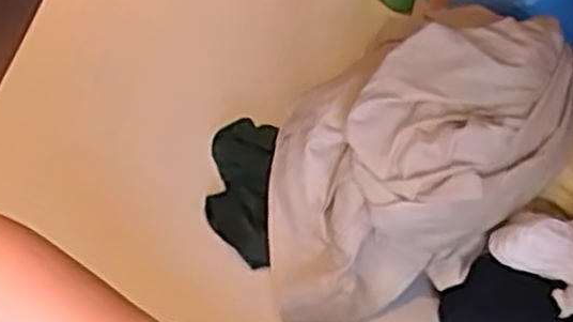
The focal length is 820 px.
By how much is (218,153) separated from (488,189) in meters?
0.24

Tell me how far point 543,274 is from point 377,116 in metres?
0.17

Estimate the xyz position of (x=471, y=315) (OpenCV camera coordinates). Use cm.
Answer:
(13.7, 11.4, 61.1)

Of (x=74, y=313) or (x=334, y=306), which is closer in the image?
(x=74, y=313)

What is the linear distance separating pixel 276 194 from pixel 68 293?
0.774 ft

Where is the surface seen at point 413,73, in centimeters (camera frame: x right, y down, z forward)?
(8.4, -5.8, 55.2)

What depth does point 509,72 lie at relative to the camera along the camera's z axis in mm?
561

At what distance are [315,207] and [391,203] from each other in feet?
0.26

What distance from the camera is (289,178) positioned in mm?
612

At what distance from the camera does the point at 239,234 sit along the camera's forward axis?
0.65 metres

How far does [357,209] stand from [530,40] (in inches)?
6.65

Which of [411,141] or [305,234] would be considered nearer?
[411,141]

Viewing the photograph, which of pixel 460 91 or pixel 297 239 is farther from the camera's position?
pixel 297 239

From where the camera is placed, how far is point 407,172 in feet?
1.74

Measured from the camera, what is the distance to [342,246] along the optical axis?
0.57m

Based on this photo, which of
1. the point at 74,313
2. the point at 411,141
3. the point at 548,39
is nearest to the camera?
the point at 74,313

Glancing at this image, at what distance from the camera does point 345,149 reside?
1.891 ft

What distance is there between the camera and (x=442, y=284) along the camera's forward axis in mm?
616

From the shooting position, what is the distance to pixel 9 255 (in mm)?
408

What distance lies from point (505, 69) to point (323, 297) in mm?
198

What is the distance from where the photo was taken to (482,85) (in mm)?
551

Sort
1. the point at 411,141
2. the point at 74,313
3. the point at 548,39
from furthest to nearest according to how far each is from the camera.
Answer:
the point at 548,39 > the point at 411,141 > the point at 74,313

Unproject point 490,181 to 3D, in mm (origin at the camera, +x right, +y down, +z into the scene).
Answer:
(134, 13, 545)
